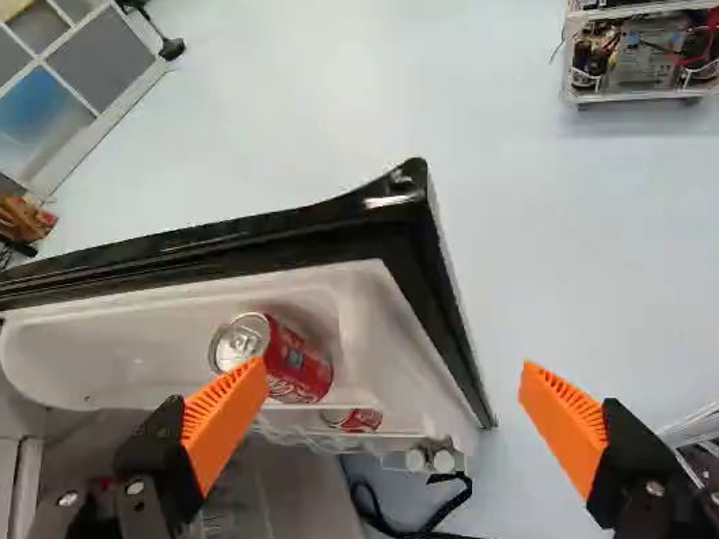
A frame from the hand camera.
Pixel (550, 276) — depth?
0.896 m
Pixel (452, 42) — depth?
1.837 m
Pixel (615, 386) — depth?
0.682 m
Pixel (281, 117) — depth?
2.128 m
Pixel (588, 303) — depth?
0.810 m
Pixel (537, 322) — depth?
0.838 m
